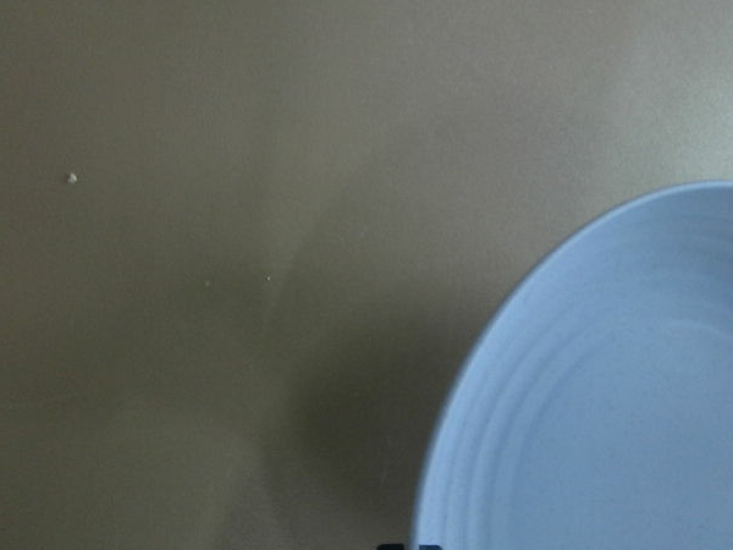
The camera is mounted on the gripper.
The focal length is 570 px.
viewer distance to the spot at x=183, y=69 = 19 cm
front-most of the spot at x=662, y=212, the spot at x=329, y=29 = the spot at x=662, y=212
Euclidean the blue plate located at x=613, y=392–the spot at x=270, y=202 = 13 cm
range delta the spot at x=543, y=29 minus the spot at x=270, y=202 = 4 cm
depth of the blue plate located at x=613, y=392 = 18 cm
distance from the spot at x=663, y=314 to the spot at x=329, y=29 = 15 cm
